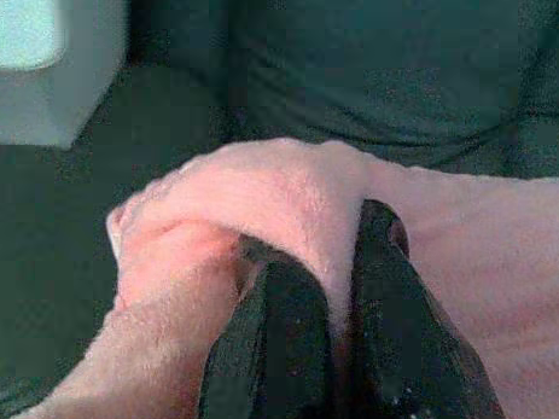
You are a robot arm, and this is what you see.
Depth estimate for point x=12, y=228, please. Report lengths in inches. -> 16.8 inches
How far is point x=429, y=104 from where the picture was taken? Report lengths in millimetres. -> 785 millimetres
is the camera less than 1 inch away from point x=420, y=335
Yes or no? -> No
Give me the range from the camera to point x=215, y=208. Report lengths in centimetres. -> 10.3 centimetres
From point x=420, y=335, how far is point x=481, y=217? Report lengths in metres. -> 0.073 metres
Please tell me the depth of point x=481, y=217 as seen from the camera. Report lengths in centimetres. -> 12.6 centimetres
